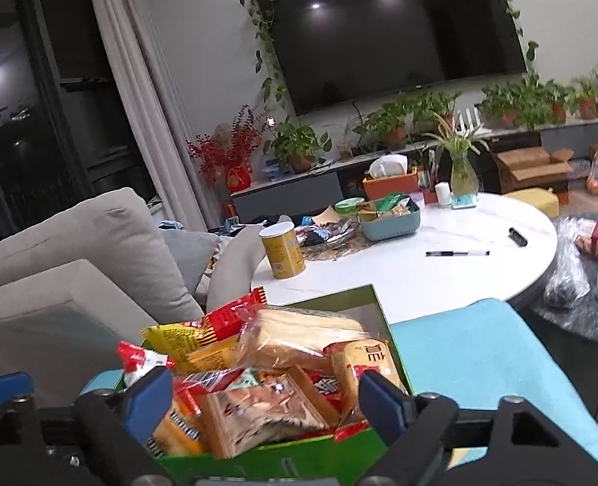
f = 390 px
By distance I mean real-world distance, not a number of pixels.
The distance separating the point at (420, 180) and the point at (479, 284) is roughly 22.7 in.
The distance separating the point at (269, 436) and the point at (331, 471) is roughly 2.0 in.
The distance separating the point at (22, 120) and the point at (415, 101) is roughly 84.6 in.
